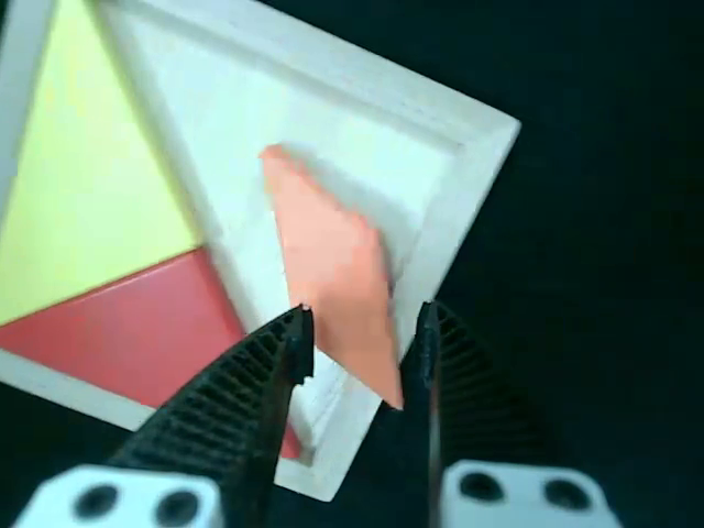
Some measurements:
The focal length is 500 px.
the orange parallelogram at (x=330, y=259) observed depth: 5.5 inches
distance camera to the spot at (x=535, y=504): 2.8 inches
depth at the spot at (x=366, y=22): 5.0 inches
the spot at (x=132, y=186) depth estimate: 5.3 inches
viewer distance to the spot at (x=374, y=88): 5.0 inches
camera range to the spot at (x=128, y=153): 5.2 inches
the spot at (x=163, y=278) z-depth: 5.5 inches
